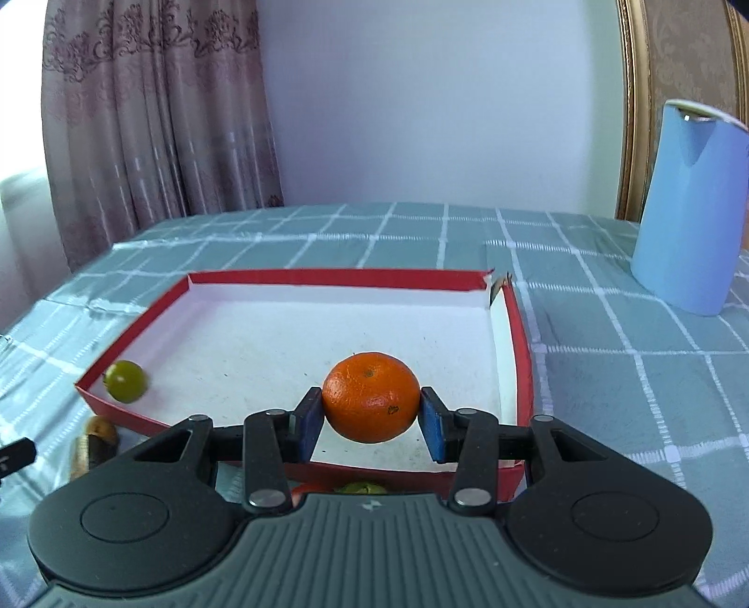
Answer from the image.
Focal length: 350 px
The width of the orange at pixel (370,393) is 1.4 inches.
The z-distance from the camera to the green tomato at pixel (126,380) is 8.5 inches.
